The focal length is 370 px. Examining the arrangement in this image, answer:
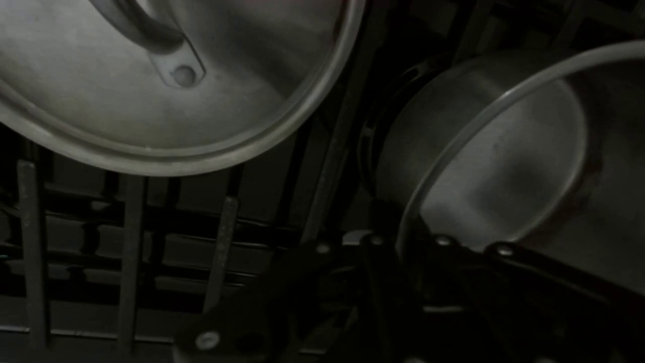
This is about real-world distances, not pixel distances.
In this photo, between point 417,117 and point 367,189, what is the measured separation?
0.081 metres

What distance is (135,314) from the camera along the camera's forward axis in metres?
0.246

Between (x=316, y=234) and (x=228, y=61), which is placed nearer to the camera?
(x=228, y=61)

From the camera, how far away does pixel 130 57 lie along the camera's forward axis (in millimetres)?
159

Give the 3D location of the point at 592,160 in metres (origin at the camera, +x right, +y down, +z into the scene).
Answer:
(0.143, -0.013, 0.199)

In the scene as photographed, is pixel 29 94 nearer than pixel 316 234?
Yes

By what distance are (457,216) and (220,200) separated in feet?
0.465

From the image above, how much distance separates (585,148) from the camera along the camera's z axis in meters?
0.198

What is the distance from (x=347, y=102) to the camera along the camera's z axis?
0.193 m

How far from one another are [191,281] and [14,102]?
0.143m

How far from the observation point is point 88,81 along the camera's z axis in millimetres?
165

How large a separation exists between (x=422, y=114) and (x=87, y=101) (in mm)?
150

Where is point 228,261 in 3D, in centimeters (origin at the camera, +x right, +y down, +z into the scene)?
(-6.1, 4.9, 23.4)

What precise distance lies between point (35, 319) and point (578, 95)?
33.6 centimetres

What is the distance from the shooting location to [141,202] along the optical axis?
8.17 inches

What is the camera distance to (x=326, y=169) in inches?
8.25

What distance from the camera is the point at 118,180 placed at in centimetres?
20.9

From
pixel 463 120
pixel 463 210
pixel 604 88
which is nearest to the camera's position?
pixel 463 120

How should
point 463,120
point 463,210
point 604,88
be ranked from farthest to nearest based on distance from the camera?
point 463,210 → point 604,88 → point 463,120

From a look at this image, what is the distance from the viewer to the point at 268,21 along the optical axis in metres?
0.166

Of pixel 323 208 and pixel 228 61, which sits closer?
pixel 228 61

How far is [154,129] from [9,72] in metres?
0.063

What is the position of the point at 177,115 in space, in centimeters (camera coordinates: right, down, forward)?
(-7.1, -3.3, 17.7)
